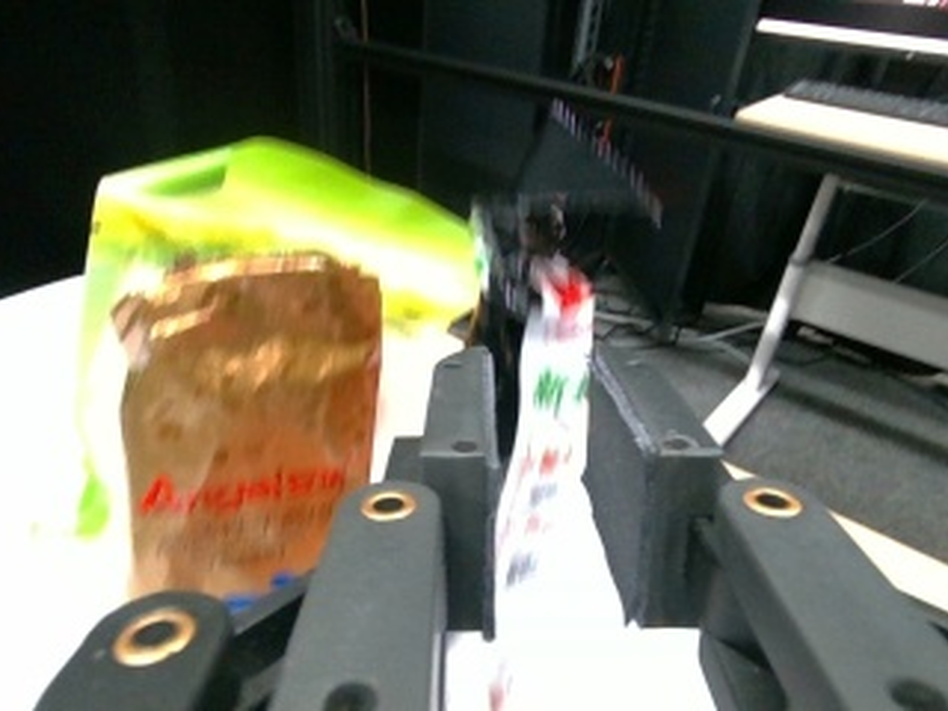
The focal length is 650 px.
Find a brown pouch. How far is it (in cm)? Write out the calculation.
Pixel: (253, 333)
Opposite edges: (124, 433), (375, 418)
Size in the image = √((375 - 124)² + (433 - 418)²) = 251 px
Actual size ≈ 7.8 cm
Depth = focal length × actual size / size in the image = 650 × 7.8 / 251 = 20.2 cm
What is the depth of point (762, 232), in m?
1.919
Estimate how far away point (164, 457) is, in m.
0.198
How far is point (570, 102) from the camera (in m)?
1.109
